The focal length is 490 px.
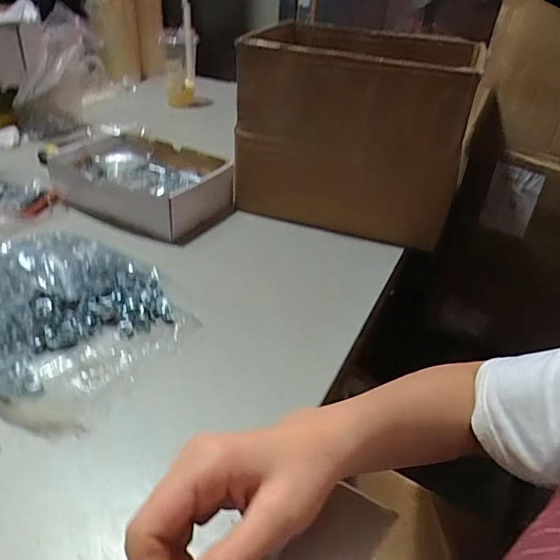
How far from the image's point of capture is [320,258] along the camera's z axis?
709mm

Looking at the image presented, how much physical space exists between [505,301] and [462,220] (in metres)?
0.170

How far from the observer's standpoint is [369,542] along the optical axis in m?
0.499

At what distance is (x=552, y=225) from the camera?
762 millimetres

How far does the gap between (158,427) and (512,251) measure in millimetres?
635

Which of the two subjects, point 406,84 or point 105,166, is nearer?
point 406,84

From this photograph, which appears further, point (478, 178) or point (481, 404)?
point (478, 178)

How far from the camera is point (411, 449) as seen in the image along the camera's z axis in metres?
0.382

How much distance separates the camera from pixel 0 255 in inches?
19.86

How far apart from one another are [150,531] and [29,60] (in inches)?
37.04

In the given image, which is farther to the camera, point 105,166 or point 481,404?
point 105,166

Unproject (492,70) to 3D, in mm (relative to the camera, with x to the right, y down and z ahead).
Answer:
(317, -311, 737)

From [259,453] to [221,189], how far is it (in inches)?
20.08

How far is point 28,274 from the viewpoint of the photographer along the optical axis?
51.3cm

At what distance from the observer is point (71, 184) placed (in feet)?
2.363

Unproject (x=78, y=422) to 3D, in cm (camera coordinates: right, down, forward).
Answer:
(-17.3, 12.2, 42.5)

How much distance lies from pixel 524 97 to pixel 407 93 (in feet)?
0.674

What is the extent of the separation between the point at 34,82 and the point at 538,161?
35.34 inches

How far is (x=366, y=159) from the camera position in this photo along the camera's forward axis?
2.354 feet

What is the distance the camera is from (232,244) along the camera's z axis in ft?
2.287

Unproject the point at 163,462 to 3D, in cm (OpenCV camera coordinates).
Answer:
(-9.5, 14.9, 40.5)

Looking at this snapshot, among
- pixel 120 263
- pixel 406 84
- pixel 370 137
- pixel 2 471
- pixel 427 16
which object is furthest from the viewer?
pixel 427 16

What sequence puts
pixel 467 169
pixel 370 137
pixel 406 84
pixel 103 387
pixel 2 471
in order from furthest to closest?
1. pixel 467 169
2. pixel 370 137
3. pixel 406 84
4. pixel 103 387
5. pixel 2 471
